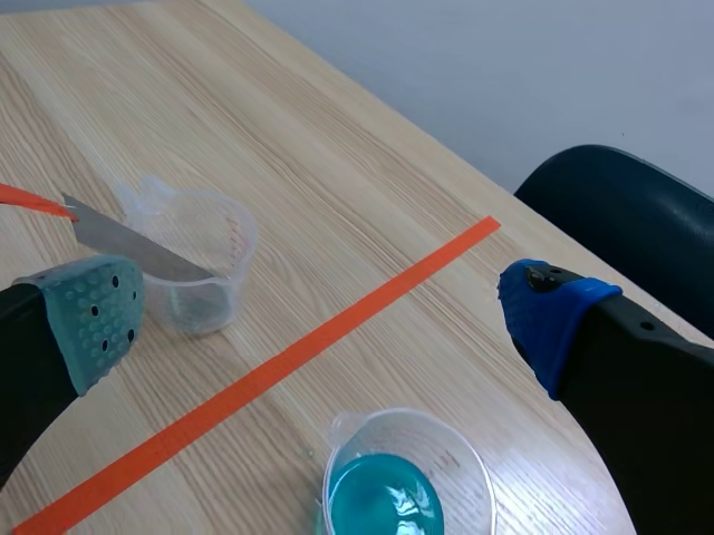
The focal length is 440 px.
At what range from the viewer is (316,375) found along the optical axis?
0.356 meters

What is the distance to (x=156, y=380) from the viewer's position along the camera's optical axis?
32.8 cm

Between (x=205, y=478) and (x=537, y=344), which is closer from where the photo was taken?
(x=537, y=344)

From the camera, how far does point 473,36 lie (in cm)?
89.7

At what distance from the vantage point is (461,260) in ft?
1.552

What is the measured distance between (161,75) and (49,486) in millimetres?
512

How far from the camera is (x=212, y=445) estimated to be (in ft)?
1.003

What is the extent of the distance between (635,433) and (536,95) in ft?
3.609

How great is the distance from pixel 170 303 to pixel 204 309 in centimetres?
2.5

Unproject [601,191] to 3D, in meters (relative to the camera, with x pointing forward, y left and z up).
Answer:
(0.536, -0.295, 0.091)

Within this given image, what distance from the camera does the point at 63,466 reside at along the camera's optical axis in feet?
0.921

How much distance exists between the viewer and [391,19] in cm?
85.6

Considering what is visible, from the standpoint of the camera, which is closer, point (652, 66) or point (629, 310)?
point (629, 310)

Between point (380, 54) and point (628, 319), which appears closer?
point (628, 319)

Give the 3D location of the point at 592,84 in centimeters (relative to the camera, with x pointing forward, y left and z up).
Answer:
(101.2, -53.8, 42.4)

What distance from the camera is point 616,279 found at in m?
0.502

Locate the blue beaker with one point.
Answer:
(406, 485)

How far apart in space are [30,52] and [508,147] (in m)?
0.991
